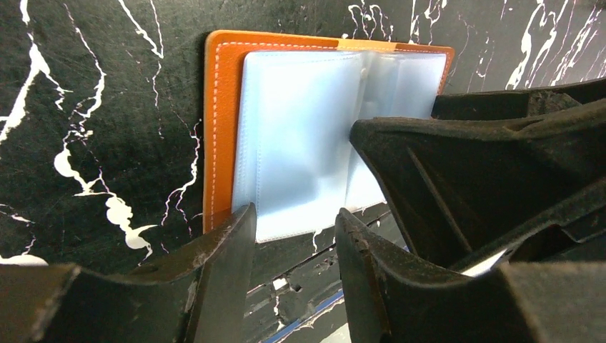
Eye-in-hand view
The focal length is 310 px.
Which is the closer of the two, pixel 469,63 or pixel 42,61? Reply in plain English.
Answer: pixel 42,61
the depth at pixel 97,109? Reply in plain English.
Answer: Roughly 0.098m.
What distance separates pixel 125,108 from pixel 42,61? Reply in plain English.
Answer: Approximately 0.024m.
